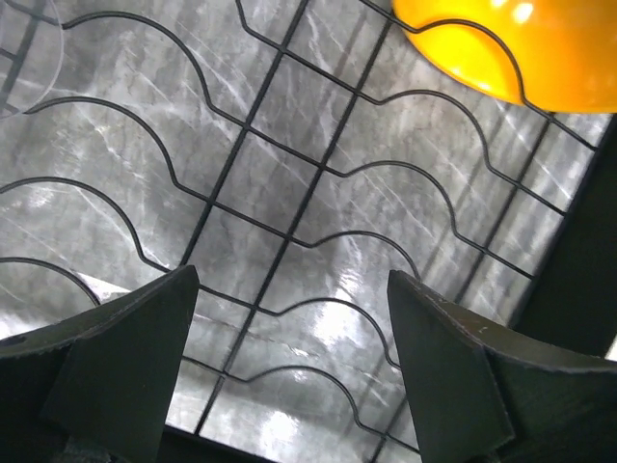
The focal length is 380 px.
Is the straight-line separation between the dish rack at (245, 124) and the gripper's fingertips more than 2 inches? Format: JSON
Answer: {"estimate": true}
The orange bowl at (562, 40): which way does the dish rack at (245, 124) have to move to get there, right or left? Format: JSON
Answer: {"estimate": "right"}
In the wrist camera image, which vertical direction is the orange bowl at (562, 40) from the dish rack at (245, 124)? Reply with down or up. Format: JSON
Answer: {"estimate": "up"}
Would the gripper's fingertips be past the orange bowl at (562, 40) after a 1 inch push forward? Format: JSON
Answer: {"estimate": false}
